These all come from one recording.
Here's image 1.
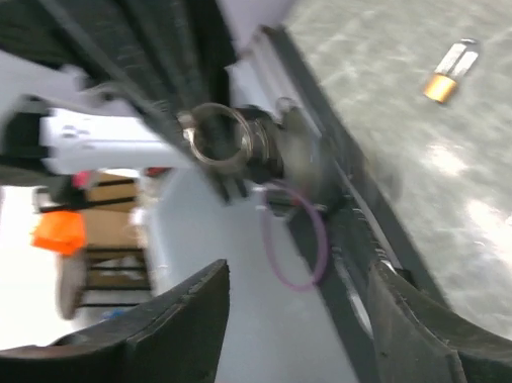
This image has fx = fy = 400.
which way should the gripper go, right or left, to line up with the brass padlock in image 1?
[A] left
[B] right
B
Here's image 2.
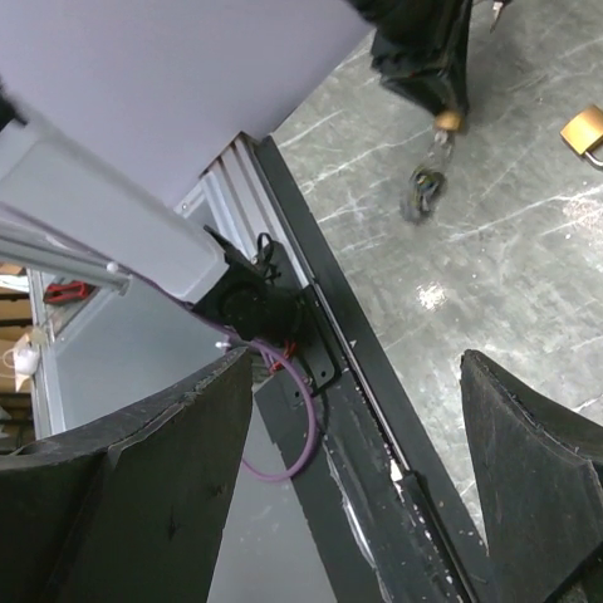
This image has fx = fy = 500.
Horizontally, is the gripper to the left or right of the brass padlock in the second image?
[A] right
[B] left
B
